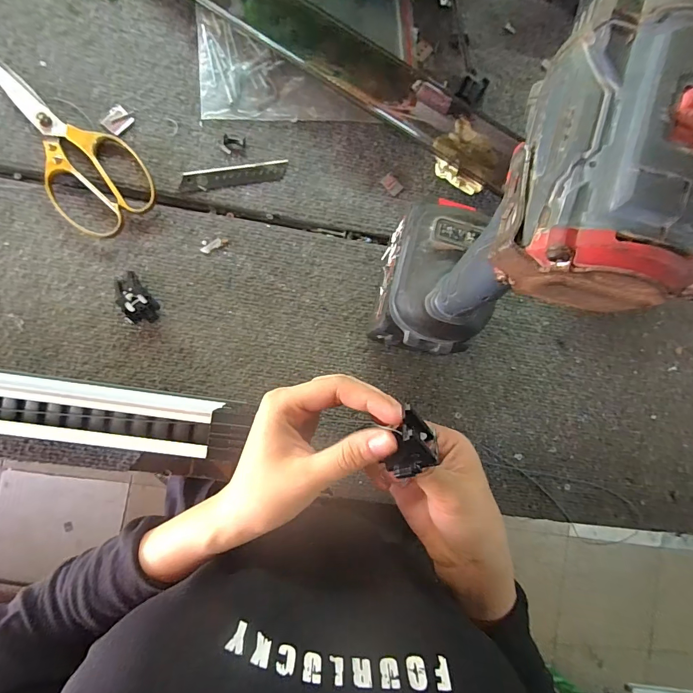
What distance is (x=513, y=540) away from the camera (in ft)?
4.564

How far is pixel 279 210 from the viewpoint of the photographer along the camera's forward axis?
1.265 ft

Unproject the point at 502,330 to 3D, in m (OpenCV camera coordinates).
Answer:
(0.161, -0.015, 0.401)

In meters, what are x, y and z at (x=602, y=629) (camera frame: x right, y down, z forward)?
(0.932, 1.034, 1.346)

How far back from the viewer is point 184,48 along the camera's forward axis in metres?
0.388

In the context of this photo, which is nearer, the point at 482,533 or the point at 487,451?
the point at 482,533

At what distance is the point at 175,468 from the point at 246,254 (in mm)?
216

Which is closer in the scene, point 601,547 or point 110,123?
point 110,123

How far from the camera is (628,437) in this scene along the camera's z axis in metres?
0.410

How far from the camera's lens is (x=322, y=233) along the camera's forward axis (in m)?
0.393

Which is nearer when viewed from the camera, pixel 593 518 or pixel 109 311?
pixel 109 311

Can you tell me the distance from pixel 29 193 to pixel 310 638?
43.3 centimetres

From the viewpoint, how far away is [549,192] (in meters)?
0.119

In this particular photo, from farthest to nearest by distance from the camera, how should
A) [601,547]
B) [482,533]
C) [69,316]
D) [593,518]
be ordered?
[601,547] > [593,518] > [69,316] > [482,533]

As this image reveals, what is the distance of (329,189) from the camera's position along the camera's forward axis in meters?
0.394

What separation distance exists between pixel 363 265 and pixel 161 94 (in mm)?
248

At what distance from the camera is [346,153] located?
0.399m

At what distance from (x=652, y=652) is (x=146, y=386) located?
195.5 centimetres

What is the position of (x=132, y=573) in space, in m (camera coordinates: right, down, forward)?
(-0.140, 0.149, 0.243)

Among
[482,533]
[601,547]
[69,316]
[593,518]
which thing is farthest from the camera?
[601,547]

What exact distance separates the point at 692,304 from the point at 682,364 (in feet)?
0.209

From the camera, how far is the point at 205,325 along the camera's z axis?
14.56 inches

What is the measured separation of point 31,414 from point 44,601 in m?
0.131
